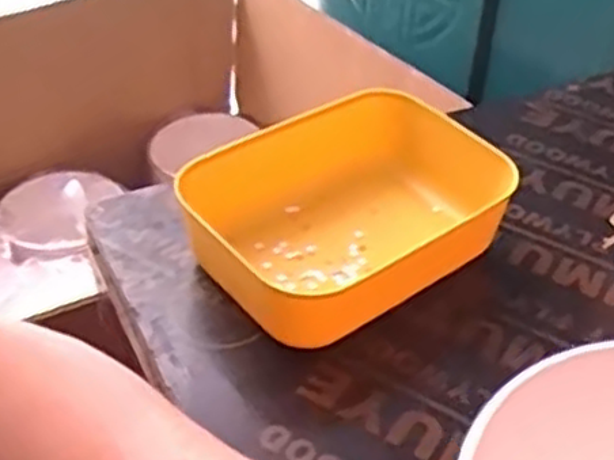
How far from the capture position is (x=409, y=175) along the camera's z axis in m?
0.615

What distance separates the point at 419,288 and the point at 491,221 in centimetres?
6.1

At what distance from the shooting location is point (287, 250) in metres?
0.566

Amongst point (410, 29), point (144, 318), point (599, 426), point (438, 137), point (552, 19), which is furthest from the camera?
point (410, 29)

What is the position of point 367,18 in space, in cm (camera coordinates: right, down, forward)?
(7.7, -26.8, 110.4)

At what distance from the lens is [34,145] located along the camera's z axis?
3.966 ft

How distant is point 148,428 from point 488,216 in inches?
11.22

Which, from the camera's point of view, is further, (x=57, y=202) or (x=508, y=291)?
(x=57, y=202)

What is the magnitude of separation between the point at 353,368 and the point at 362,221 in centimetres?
12.9

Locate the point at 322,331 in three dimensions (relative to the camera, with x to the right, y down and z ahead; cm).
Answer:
(0.9, 5.6, 49.1)

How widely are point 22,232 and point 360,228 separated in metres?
0.679

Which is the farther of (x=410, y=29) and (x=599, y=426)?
(x=410, y=29)

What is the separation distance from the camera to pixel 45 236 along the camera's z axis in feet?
3.719

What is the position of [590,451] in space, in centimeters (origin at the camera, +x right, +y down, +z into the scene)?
(11.2, 8.7, 34.5)

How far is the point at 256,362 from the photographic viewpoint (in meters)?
0.495

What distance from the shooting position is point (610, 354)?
1.095 ft

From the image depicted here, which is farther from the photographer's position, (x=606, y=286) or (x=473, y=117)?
(x=473, y=117)

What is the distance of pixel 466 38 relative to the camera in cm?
99.3

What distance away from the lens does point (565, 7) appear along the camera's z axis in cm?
85.1

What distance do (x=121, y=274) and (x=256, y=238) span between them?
87 millimetres

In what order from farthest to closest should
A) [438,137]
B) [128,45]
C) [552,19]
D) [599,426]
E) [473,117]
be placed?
[128,45], [552,19], [473,117], [438,137], [599,426]

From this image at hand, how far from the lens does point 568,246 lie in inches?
22.82

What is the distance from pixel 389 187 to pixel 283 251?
100 millimetres
